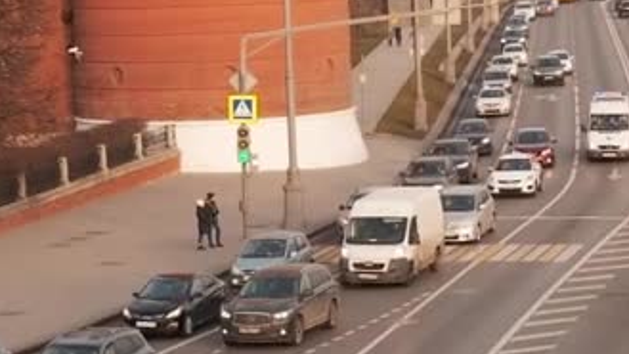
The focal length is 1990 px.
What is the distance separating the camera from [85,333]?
31449mm

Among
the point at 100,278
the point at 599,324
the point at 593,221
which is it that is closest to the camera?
the point at 599,324

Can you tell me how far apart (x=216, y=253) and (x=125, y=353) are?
64.4ft

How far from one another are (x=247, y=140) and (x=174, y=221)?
5.87 m

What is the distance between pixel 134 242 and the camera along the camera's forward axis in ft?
177

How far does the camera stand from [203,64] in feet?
235

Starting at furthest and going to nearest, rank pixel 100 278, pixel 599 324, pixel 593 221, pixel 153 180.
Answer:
pixel 153 180, pixel 593 221, pixel 100 278, pixel 599 324

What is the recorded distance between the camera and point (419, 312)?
40.8m

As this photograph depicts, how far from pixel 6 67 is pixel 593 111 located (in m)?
22.8

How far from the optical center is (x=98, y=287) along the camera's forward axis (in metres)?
45.1

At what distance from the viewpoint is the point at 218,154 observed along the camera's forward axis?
71.3 meters

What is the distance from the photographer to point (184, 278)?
40.2 metres

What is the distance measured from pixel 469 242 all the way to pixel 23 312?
14.2m

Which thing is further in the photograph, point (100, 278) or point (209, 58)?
point (209, 58)

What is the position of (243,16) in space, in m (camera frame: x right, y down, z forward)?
(-2.54, -5.77, 71.51)

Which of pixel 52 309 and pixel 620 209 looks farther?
pixel 620 209

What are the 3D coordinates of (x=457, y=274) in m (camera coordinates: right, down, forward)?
(3.34, 2.27, 46.32)

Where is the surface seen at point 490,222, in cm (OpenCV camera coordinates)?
(477, 125, 5398)

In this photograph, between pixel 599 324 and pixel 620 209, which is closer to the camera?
pixel 599 324

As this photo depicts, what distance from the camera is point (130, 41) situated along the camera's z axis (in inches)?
2858

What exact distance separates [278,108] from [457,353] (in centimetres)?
3747

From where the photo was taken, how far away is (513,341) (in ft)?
120

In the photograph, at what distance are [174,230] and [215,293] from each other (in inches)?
609
